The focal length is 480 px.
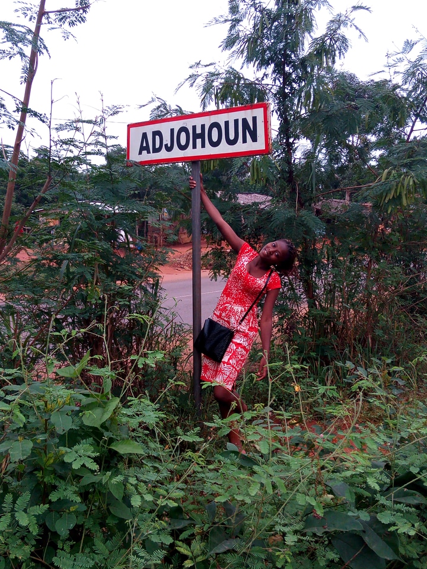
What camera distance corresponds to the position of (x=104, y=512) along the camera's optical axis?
1.69m

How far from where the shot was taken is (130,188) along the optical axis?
3.15m

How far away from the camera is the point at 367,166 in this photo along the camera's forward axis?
4.91 meters

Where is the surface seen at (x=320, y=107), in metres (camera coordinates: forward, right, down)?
(4.35, 0.98, -1.62)

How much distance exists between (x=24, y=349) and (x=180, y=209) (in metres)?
1.57

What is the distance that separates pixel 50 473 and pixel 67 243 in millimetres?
1708

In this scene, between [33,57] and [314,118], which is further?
[314,118]

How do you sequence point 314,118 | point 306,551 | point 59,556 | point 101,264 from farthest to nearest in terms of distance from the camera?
point 314,118 > point 101,264 > point 306,551 > point 59,556

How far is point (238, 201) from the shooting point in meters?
4.64

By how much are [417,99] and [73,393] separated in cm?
478

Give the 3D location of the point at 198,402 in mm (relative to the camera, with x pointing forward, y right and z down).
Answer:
(3152, -100, 784)

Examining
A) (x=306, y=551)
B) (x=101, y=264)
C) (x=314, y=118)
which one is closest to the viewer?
(x=306, y=551)

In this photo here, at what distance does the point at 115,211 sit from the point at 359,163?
297cm

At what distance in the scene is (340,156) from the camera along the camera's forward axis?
4945 mm

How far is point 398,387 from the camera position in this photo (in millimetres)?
4176

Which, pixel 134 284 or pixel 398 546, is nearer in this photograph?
pixel 398 546

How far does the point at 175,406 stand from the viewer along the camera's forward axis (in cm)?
321

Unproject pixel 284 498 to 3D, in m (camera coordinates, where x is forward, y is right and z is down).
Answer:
(1.75, 0.26, 0.79)

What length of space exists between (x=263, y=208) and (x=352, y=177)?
3.47 feet

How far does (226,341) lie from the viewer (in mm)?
3104

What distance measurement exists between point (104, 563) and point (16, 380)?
1.36m

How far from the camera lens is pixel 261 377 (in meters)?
2.88

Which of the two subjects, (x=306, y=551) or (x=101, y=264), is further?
(x=101, y=264)
